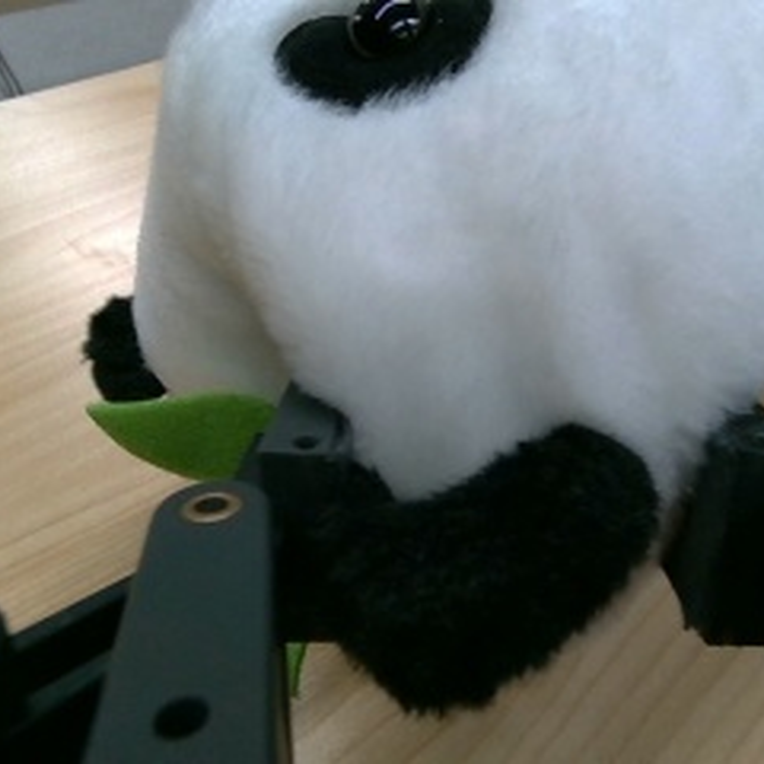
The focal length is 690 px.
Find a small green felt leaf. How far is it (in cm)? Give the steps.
Position in the image: (189, 434)
Endpoints: (181, 399), (181, 475)
Size in pixels = 475 - 399 = 76 px
Actual size ~ 1.5 cm
Depth = focal length * actual size / size in pixels = 690 * 1.5 / 76 = 13.6 cm
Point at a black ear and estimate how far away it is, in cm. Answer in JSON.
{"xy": [472, 571], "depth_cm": 8.9}
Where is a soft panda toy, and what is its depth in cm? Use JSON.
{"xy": [520, 211], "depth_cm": 8.9}
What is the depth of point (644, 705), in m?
0.159
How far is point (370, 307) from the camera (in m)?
0.094
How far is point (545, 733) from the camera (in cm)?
15.3
